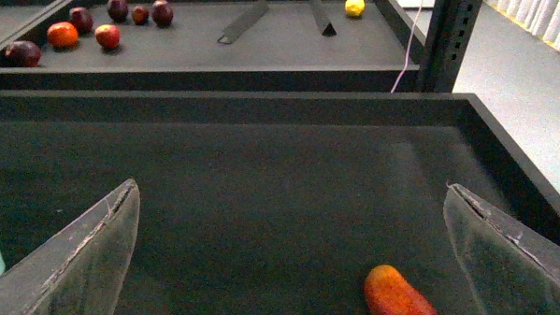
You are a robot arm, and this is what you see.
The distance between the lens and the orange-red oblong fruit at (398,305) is 43 centimetres.
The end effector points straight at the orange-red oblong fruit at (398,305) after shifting 15 centimetres right and 34 centimetres down.
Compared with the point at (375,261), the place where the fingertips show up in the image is higher.
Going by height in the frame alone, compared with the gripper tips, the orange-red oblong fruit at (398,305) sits lower.
